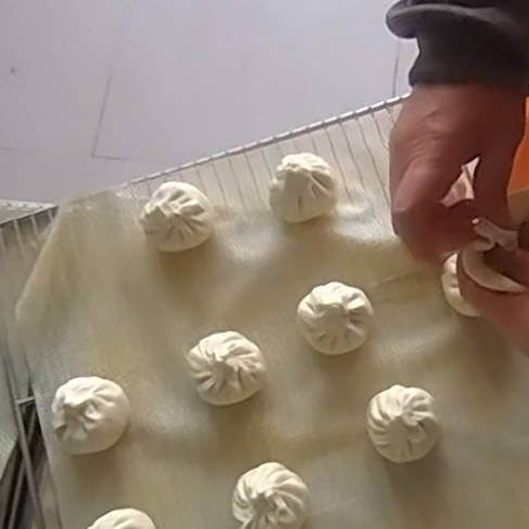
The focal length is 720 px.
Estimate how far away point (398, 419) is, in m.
0.50
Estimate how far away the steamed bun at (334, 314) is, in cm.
54.1
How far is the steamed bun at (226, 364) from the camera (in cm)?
53.4
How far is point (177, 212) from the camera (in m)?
0.54
